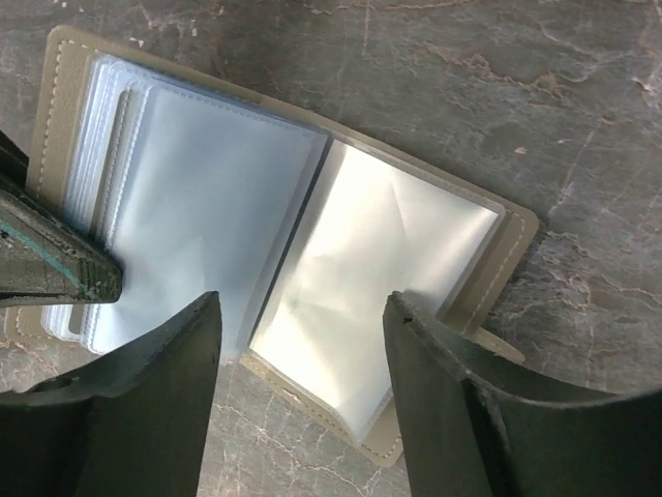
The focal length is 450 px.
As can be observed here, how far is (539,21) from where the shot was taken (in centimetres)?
14.9

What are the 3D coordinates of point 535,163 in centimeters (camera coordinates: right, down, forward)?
(6.7, -2.8, 15.0)

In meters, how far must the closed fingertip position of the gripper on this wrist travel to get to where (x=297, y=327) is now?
0.02

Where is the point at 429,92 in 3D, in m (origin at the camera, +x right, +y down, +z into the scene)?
(0.035, -0.055, 0.161)

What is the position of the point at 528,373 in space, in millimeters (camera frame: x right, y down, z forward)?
(36, 23, 84)

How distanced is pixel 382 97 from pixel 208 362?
112 mm

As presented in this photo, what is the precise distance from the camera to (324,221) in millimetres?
152

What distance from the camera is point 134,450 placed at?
7.2 centimetres

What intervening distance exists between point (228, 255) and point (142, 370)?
0.07 m

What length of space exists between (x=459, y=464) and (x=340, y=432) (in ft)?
0.33

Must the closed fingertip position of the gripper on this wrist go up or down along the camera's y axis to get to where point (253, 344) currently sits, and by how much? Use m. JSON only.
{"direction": "down", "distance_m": 0.019}

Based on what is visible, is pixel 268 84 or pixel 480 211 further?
pixel 268 84

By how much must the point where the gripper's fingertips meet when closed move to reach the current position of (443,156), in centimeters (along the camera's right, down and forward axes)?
(4.9, -4.9, 1.0)

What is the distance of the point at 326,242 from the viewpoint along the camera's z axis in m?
0.15

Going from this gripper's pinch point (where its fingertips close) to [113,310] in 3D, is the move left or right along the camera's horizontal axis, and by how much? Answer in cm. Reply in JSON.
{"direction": "left", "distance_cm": 6.1}

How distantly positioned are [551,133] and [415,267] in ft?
0.20

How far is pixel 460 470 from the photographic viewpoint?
0.08 meters

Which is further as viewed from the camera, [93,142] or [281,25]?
[281,25]

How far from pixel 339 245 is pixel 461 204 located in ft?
0.14

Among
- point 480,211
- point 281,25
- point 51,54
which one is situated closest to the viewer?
point 51,54

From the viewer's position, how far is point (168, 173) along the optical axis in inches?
4.98

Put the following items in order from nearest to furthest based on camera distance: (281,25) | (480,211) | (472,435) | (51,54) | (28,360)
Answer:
(472,435) < (51,54) < (480,211) < (281,25) < (28,360)

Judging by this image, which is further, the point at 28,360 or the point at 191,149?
the point at 28,360

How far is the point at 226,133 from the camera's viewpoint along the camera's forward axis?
12.7cm

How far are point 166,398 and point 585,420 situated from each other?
7.3 cm

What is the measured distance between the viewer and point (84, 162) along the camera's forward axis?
0.397ft

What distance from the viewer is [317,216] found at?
153 millimetres
